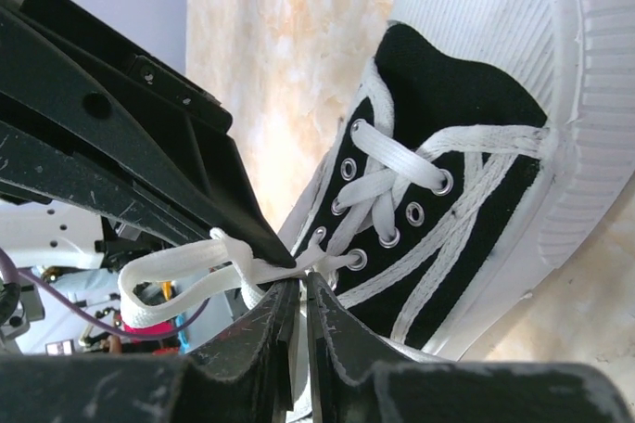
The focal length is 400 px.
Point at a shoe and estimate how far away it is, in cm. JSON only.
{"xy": [480, 161], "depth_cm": 11.5}
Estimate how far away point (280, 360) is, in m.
0.11
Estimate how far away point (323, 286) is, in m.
0.12
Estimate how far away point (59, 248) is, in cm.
40.4
